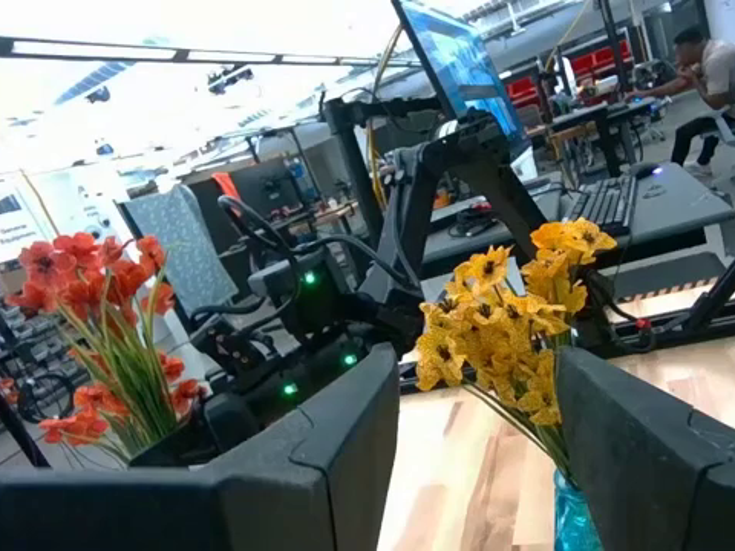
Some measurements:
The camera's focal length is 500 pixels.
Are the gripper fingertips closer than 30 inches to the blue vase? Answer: Yes
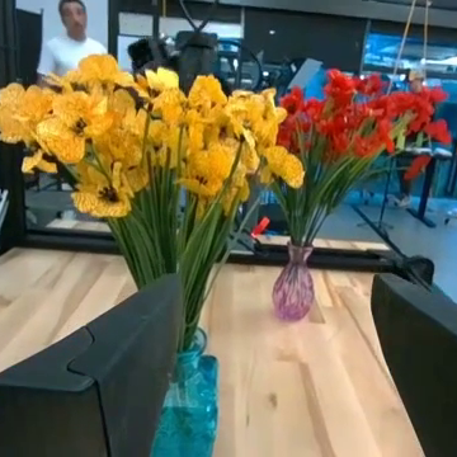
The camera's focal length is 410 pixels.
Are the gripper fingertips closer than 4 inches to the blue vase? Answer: No
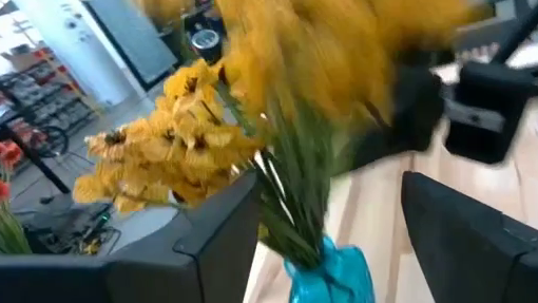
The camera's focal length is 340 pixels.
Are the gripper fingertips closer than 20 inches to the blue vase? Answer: Yes
